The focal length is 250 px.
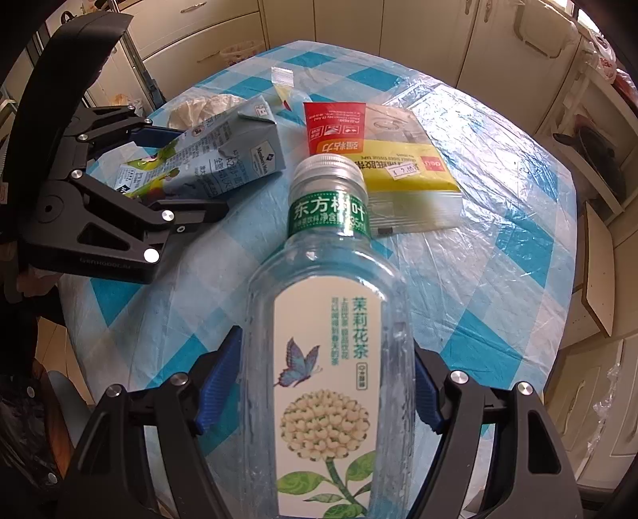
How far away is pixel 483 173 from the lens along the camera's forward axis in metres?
0.165

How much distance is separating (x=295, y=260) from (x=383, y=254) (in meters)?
0.075

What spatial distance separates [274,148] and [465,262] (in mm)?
140

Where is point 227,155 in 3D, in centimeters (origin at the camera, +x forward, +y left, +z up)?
(13.4, 5.7, 7.0)

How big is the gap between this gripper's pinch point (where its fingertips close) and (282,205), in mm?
85

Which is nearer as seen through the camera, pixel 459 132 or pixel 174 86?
pixel 459 132

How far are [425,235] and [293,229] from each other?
8.8 centimetres

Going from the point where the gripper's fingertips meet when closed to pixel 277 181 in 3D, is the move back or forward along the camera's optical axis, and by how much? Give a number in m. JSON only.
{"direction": "forward", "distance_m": 0.035}

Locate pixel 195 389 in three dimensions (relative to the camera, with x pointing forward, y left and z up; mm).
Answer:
(70, 42, -42)

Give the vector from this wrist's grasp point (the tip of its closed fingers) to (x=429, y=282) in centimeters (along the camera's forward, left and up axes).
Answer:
(0.2, -6.2, 2.8)

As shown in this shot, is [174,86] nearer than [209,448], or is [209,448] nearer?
[209,448]

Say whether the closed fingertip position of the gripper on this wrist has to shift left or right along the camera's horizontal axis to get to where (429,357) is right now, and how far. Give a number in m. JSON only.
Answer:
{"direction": "right", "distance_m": 0.044}

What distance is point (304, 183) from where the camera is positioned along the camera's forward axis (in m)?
0.107

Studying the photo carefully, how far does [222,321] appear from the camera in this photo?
0.126 meters

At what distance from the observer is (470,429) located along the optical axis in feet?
0.162

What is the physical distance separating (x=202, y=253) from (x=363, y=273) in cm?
11.1

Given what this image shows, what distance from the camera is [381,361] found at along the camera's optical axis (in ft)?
0.212

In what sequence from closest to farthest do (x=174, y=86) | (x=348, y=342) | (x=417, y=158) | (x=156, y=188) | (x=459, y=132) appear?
(x=348, y=342) → (x=156, y=188) → (x=417, y=158) → (x=459, y=132) → (x=174, y=86)

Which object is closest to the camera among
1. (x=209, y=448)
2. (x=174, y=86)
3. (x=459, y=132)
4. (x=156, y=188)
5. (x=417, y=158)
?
(x=209, y=448)

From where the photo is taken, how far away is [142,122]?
0.401 ft

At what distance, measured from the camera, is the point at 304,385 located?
6.2 cm

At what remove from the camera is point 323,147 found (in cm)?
15.0

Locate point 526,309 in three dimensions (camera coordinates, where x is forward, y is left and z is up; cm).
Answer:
(11.8, -13.9, -2.8)

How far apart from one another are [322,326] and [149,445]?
0.141m

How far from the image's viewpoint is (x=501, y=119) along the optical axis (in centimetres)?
20.0

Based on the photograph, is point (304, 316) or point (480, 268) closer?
point (304, 316)

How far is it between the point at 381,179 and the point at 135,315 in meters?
0.179
